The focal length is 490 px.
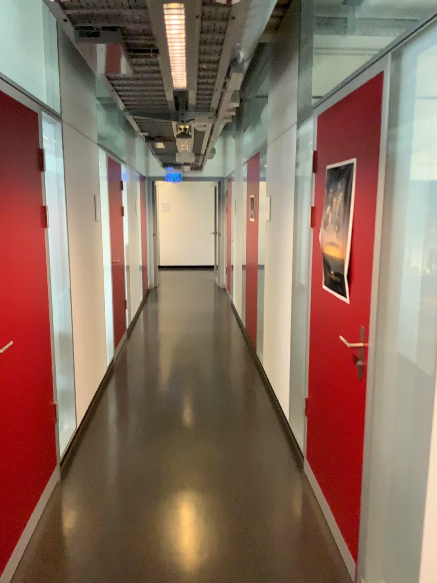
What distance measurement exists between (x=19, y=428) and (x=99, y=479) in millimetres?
840

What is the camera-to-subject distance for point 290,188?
134 inches

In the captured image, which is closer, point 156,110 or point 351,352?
point 351,352

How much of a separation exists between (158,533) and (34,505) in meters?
0.66

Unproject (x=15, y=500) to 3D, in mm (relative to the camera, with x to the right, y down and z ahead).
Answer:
(-916, 943, 2233)

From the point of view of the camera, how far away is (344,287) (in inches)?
86.3

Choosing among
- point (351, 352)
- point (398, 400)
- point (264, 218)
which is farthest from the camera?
point (264, 218)

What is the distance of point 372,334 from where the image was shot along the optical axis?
6.36 feet

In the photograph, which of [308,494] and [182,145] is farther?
[182,145]

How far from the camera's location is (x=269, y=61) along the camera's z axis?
432 centimetres

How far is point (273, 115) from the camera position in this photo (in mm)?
3898

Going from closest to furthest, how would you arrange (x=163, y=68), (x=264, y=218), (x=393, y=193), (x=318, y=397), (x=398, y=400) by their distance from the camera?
(x=398, y=400) < (x=393, y=193) < (x=163, y=68) < (x=318, y=397) < (x=264, y=218)

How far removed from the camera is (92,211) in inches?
155

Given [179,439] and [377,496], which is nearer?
[377,496]

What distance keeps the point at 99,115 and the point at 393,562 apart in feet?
12.5

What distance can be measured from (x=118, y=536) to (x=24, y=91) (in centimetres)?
221

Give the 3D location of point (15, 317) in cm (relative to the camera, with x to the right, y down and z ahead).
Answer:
(-91, 12, 221)

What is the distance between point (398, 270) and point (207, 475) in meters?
1.81

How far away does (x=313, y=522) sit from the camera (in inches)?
101

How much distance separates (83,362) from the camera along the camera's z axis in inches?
145

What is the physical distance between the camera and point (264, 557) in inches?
91.4

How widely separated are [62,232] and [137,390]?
1857 mm

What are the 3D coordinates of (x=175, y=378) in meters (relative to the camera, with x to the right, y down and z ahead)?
(-0.41, 0.82, 4.68)
